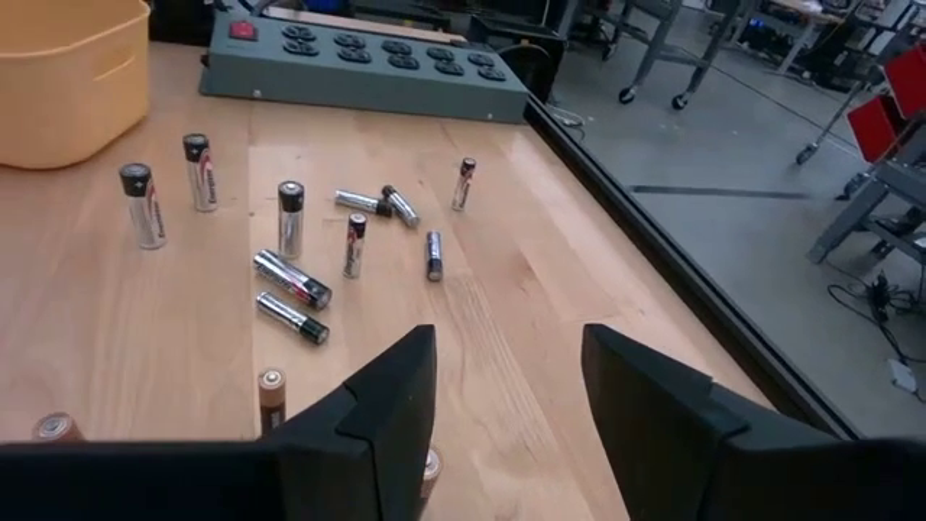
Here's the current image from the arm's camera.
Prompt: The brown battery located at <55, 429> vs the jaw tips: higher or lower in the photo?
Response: lower

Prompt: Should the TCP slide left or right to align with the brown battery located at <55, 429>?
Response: left

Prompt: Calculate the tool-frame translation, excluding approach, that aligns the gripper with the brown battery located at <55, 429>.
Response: left: 14.2 cm, then down: 4.7 cm

